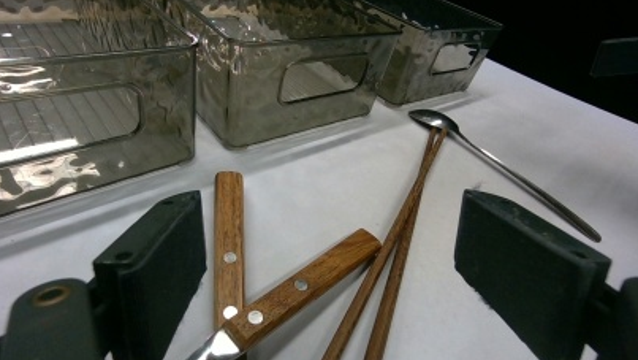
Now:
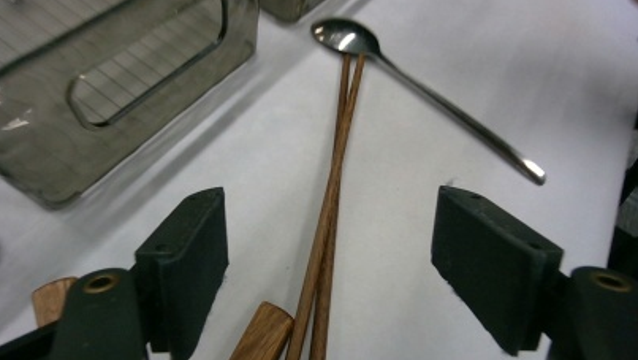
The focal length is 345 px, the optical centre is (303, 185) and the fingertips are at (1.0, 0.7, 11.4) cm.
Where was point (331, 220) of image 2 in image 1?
[414, 206]
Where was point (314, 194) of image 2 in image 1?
[402, 190]
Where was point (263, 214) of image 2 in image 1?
[364, 191]
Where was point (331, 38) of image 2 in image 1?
[423, 119]
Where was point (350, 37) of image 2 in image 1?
[437, 121]
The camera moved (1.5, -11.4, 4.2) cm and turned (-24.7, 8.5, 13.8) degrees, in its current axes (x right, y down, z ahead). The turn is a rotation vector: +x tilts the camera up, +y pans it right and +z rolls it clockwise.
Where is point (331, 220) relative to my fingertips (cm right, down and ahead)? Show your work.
Match in image 1: (414, 206)
Lens distortion: small
With the camera's turn undone = (414, 206) rotated by (24.7, -8.5, -13.8) degrees = (350, 31)
Parallax in y = 31 - 220 = -189 px
Pixels from centre = 31 - 185 = -154 px
Depth = (focal length · move down - pixels from centre · move ahead) / parallax = (345 · (-11.4) - (-154) · 4.2) / (-189) = (-3933 - (-646.8)) / (-189) = -3286.2 / (-189) = 17.4 cm
Right of the camera = (x - centre x) · depth / focal length = (331 - 303) · 17.4 / 345 = 1.4 cm
Down from the camera = (y - centre y) · depth / focal length = (220 - 185) · 17.4 / 345 = 1.8 cm
Offset = (right, down, depth) - fingertips = (1.4, 1.8, 17.4) - (1.0, 0.7, 11.4) = (0.4, 1.1, 6.0) cm
Between the fingers? no
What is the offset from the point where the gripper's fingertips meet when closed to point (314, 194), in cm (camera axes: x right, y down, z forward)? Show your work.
Match in image 1: (402, 190)
Lens distortion: small
With the camera's turn undone = (402, 190) rotated by (24.7, -8.5, -13.8) degrees = (335, 16)
Parallax in y = 16 - 194 = -178 px
Pixels from centre = 16 - 185 = -169 px
Depth = (focal length · move down - pixels from centre · move ahead) / parallax = (345 · (-11.4) - (-169) · 4.2) / (-178) = (-3933 - (-709.8)) / (-178) = -3223.2 / (-178) = 18.1 cm
Right of the camera = (x - centre x) · depth / focal length = (314 - 303) · 18.1 / 345 = 0.6 cm
Down from the camera = (y - centre y) · depth / focal length = (194 - 185) · 18.1 / 345 = 0.5 cm
Offset = (right, down, depth) - fingertips = (0.6, 0.5, 18.1) - (1.0, 0.7, 11.4) = (-0.4, -0.2, 6.7) cm
Between the fingers? no
